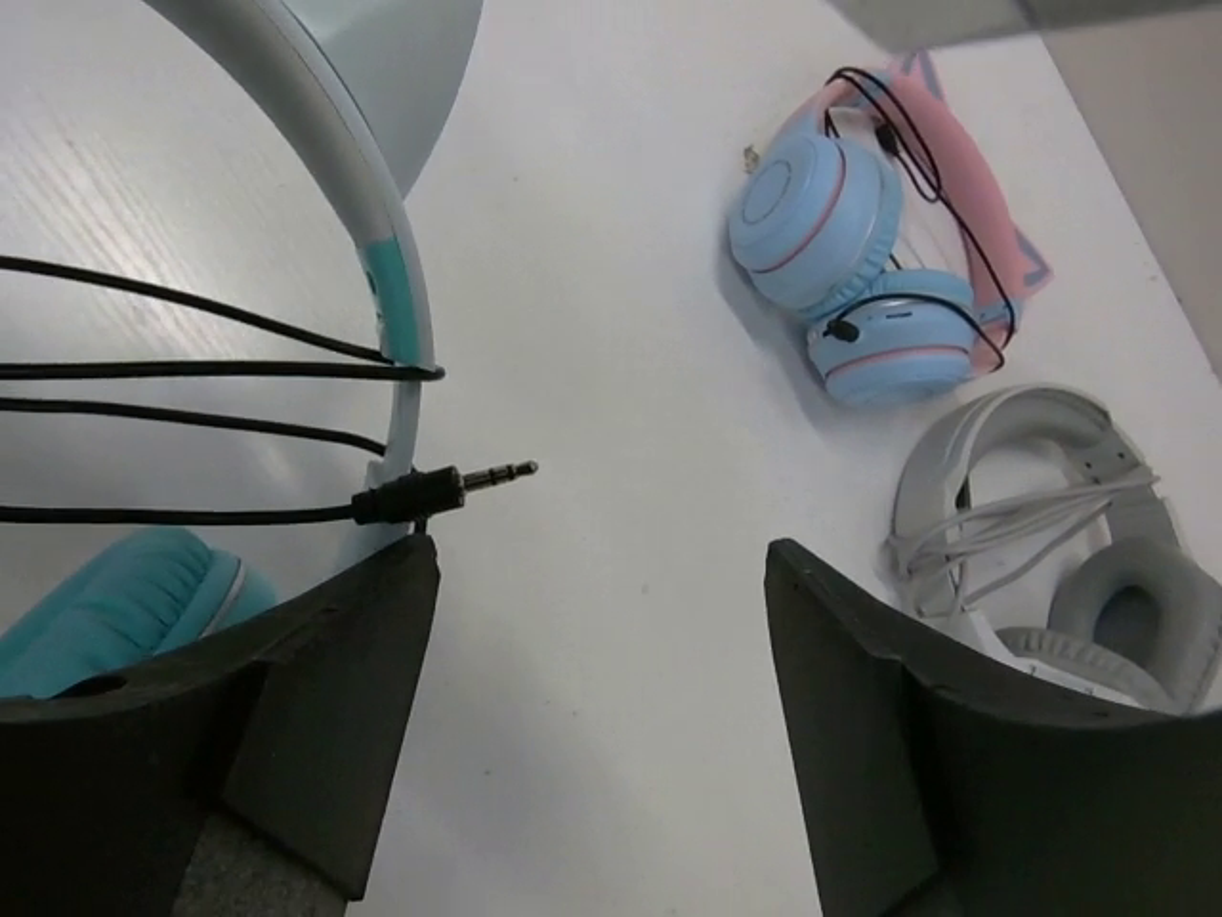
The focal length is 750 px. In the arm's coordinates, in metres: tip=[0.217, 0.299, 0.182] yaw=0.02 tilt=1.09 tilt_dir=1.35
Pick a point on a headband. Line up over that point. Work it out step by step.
Headband: pixel (1062, 419)
Going straight down, the gripper lands at: (443, 562)
Offset right in the image: about 0.351 m
Offset up in the image: about 0.087 m
Image right, in the arm's axes = (cos(yaw), sin(yaw)) = (cos(0.02), sin(0.02)) = (1.000, 0.020)
Image up, in the arm's axes = (-sin(yaw), cos(yaw)) = (-0.020, 1.000)
Move = offset right * image right + offset up * image up = 0.351 * (1.000, 0.020) + 0.087 * (-0.020, 1.000) = (0.349, 0.094) m
Goal = tip + move = (0.217, 0.299) + (0.349, 0.094) = (0.566, 0.393) m
Distance to move = sqrt(0.349^2 + 0.094^2) = 0.361 m
Already lined up (within 0.02 m)? 0.361 >= 0.02, so no
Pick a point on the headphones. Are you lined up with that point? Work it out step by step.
Headphones: pixel (898, 335)
Going straight down, the gripper lands at: (443, 562)
Offset right in the image: about 0.186 m
Offset up in the image: about 0.102 m
Image right, in the arm's axes = (cos(yaw), sin(yaw)) = (cos(0.02), sin(0.02)) = (1.000, 0.020)
Image up, in the arm's axes = (-sin(yaw), cos(yaw)) = (-0.020, 1.000)
Move = offset right * image right + offset up * image up = 0.186 * (1.000, 0.020) + 0.102 * (-0.020, 1.000) = (0.184, 0.106) m
Goal = tip + move = (0.217, 0.299) + (0.184, 0.106) = (0.401, 0.405) m
Distance to move = sqrt(0.184^2 + 0.106^2) = 0.212 m
Lined up (within 0.02 m)? 0.212 >= 0.02, so no
